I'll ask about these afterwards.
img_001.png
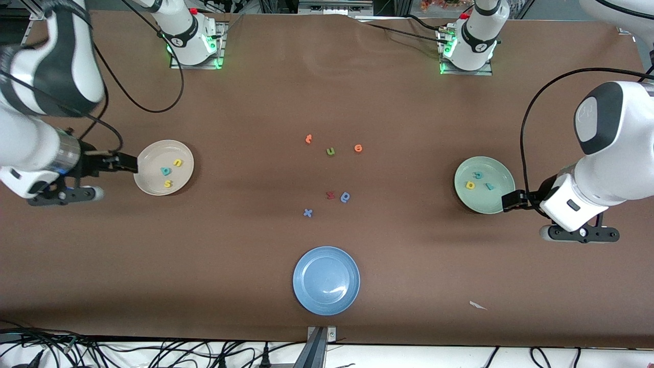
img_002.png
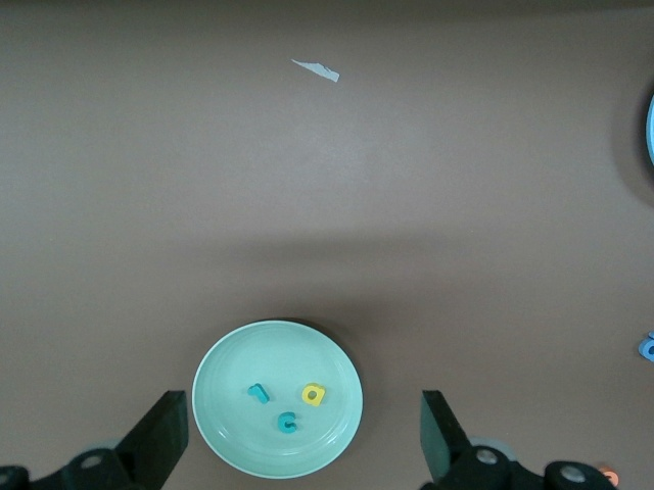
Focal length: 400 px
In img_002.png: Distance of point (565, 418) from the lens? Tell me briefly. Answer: The depth is 19.2 in.
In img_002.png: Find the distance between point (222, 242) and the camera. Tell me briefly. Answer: About 18.0 in from the camera.
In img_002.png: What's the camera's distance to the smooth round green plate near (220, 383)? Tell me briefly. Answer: Somewhere near 18.6 in.
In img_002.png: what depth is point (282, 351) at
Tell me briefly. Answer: 18.5 in, roughly.
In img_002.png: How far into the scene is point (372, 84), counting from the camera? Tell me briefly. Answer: Maybe 17.1 in.
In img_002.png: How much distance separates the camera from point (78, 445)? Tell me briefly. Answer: Close to 19.4 in.
